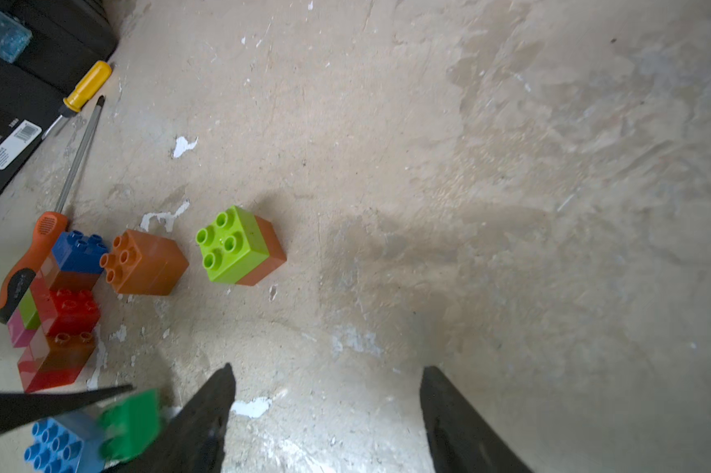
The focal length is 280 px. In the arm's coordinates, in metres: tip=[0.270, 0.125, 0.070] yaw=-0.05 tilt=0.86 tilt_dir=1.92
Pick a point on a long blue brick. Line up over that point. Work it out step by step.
Long blue brick: pixel (59, 444)
Where the gripper would land: (373, 361)
Gap right in the image: about -0.230 m
Gap up in the image: about -0.063 m
Image right, in the arm's axes = (cos(yaw), sin(yaw)) = (cos(-0.05), sin(-0.05)) = (0.999, -0.050)
Image up, in the arm's axes = (-sin(yaw), cos(yaw)) = (0.050, 0.999)
Move = gap right * image right + gap up * image up = -0.230 * (0.999, -0.050) + (-0.063) * (0.050, 0.999) = (-0.233, -0.051) m
New position = tip + move = (0.270, 0.125) + (-0.233, -0.051) = (0.037, 0.074) m
Distance to move = sqrt((-0.233)^2 + (-0.051)^2) = 0.239 m
Lined up before the move (within 0.02 m)? 0.239 >= 0.02, so no
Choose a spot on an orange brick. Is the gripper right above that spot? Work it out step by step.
Orange brick: pixel (145, 262)
Where the gripper would land: (373, 361)
Gap right in the image: about -0.148 m
Gap up in the image: about 0.055 m
Image right, in the arm's axes = (cos(yaw), sin(yaw)) = (cos(-0.05), sin(-0.05)) = (0.999, -0.050)
Image up, in the arm's axes = (-sin(yaw), cos(yaw)) = (0.050, 0.999)
Move = gap right * image right + gap up * image up = -0.148 * (0.999, -0.050) + 0.055 * (0.050, 0.999) = (-0.145, 0.062) m
New position = tip + move = (0.270, 0.125) + (-0.145, 0.062) = (0.125, 0.187) m
Distance to move = sqrt((-0.145)^2 + 0.062^2) = 0.158 m
Lined up (within 0.02 m)? 0.158 >= 0.02, so no
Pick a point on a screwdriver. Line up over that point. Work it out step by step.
Screwdriver: pixel (24, 275)
Where the gripper would land: (373, 361)
Gap right in the image: about -0.340 m
Gap up in the image: about 0.057 m
Image right, in the arm's axes = (cos(yaw), sin(yaw)) = (cos(-0.05), sin(-0.05)) = (0.999, -0.050)
Image up, in the arm's axes = (-sin(yaw), cos(yaw)) = (0.050, 0.999)
Move = gap right * image right + gap up * image up = -0.340 * (0.999, -0.050) + 0.057 * (0.050, 0.999) = (-0.337, 0.074) m
New position = tip + move = (0.270, 0.125) + (-0.337, 0.074) = (-0.067, 0.199) m
Distance to move = sqrt((-0.337)^2 + 0.074^2) = 0.345 m
Lined up before the move (within 0.02 m)? 0.345 >= 0.02, so no
